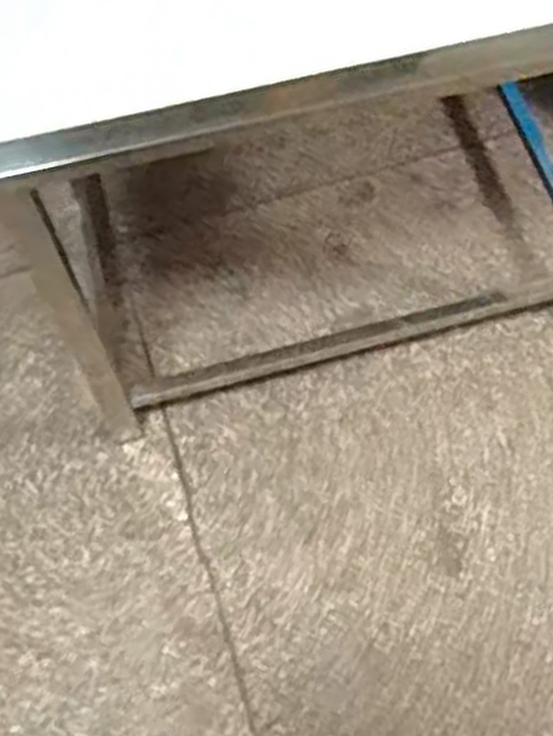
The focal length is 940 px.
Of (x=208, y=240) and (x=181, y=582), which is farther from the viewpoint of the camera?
(x=208, y=240)

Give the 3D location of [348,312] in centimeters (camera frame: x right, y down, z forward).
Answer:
(11.6, -9.0, 150.8)

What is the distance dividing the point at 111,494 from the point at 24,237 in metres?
0.465

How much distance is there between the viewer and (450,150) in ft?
5.282

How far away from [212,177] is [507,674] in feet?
2.978

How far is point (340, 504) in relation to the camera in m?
1.369

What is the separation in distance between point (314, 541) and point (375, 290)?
0.426 metres

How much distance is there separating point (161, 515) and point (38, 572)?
183 millimetres

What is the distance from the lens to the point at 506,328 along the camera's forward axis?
1469mm

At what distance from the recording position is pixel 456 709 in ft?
4.058

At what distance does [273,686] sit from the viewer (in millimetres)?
1265

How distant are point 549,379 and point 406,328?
0.233 meters

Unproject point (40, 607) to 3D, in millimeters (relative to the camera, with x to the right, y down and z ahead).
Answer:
(-320, 323, 1323)

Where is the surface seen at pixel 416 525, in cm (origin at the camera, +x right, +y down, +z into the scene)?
(19.9, 22.2, 134.5)

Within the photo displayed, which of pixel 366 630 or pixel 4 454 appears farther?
pixel 4 454

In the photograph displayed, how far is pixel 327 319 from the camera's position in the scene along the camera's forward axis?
4.963ft

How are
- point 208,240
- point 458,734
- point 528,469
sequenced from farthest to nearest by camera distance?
point 208,240
point 528,469
point 458,734

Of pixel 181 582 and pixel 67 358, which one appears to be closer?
pixel 181 582

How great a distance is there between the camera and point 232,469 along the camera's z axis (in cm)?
139.1

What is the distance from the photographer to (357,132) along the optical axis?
1628 mm

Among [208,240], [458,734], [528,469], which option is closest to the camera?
[458,734]

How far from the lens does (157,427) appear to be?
1.411 metres

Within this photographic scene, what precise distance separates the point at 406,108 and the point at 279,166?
250 millimetres
